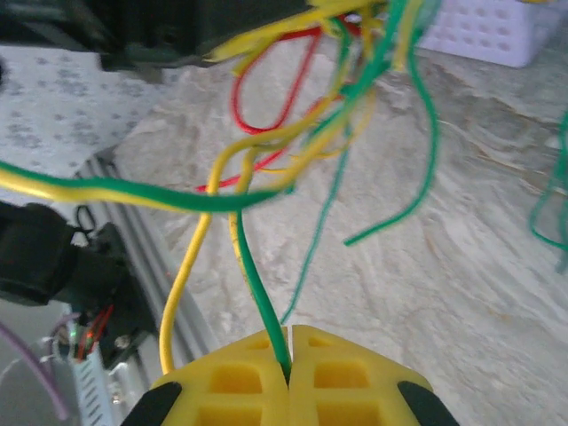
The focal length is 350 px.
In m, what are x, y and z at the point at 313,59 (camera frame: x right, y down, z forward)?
(0.034, -0.185, 0.413)

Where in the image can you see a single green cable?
(258,284)

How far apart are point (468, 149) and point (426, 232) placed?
74 mm

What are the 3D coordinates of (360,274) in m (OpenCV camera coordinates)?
(0.058, 0.047, 0.265)

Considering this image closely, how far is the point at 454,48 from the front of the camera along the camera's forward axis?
0.298 m

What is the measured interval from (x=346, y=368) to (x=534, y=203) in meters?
0.219

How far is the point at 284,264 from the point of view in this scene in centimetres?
30.5

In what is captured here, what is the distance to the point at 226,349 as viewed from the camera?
3.09 inches

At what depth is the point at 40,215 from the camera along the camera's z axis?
0.324m

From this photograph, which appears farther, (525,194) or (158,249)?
(158,249)

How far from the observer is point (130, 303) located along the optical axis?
1.230 ft

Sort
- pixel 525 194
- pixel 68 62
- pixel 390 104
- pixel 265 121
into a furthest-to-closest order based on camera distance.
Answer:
pixel 68 62, pixel 265 121, pixel 390 104, pixel 525 194

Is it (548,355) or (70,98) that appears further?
(70,98)

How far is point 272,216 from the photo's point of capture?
336mm

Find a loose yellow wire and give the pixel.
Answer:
[182,284]

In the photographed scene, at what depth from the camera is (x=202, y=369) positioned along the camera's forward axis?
6.9 centimetres

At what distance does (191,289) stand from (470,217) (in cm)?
26.0

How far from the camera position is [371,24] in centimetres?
12.3
